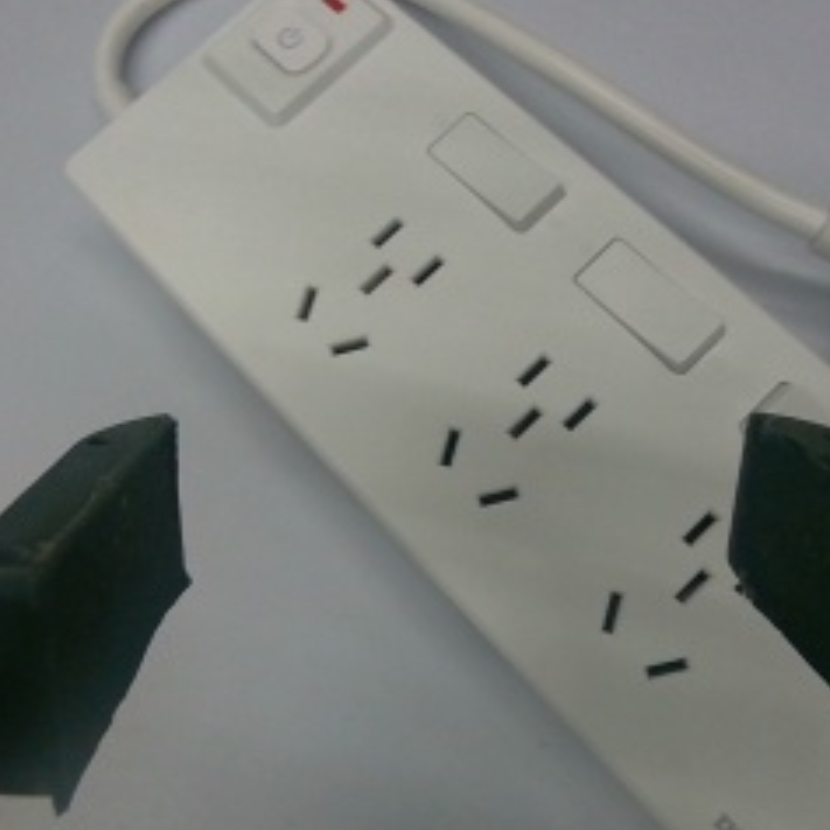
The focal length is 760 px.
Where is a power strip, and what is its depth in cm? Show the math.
Location: (509, 355)
Edges: (414, 552), (701, 264)
Apparent size = √((701 - 414)² + (552 - 264)²) = 407 px
Actual size ≈ 8.3 cm
Distance from the camera = focal length × actual size / apparent size = 760 × 8.3 / 407 = 15.5 cm
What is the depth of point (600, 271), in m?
0.157
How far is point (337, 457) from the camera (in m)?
0.156
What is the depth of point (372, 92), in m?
0.174
